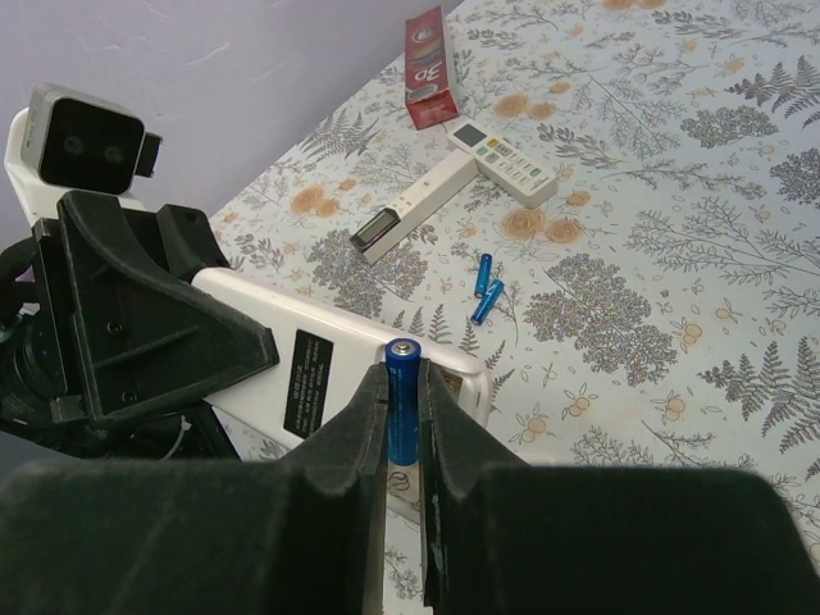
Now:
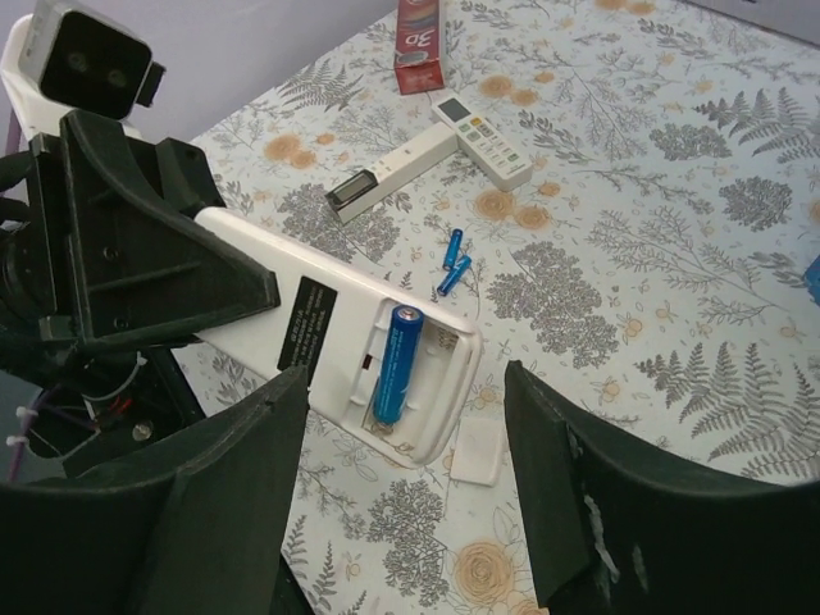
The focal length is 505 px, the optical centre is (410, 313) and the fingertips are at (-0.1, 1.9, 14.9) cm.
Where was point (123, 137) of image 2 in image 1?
[119, 210]
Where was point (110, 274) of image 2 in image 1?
[114, 349]
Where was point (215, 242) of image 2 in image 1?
[211, 304]
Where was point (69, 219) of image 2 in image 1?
[72, 298]
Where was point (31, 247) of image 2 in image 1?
[44, 329]
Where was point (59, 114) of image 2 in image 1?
[57, 197]
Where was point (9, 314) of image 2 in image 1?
[33, 396]
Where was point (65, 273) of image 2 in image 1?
[73, 352]
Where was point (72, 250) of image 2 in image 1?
[77, 328]
